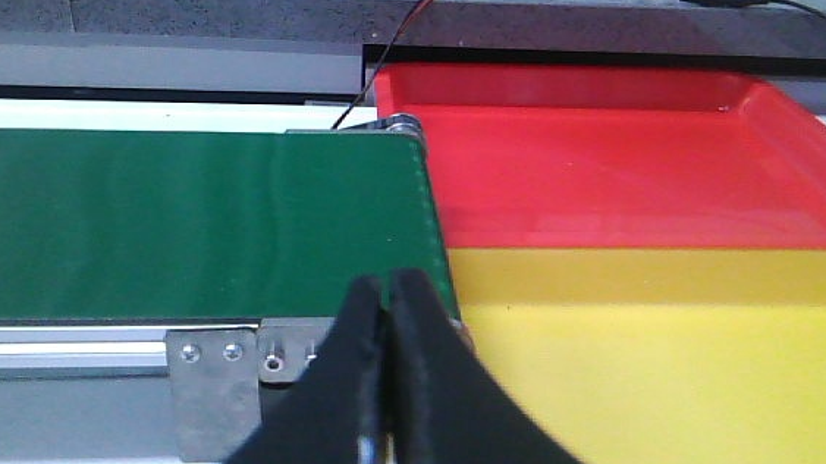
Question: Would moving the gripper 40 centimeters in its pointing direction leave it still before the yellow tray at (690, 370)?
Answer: no

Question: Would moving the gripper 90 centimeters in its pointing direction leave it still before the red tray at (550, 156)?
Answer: no

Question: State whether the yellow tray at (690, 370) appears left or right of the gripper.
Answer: Looks like right.

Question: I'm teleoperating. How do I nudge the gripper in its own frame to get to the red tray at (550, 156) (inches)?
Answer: The TCP reaches the red tray at (550, 156) after a tool-frame translation of 4.9 inches to the right, 5.2 inches down and 15.4 inches forward.

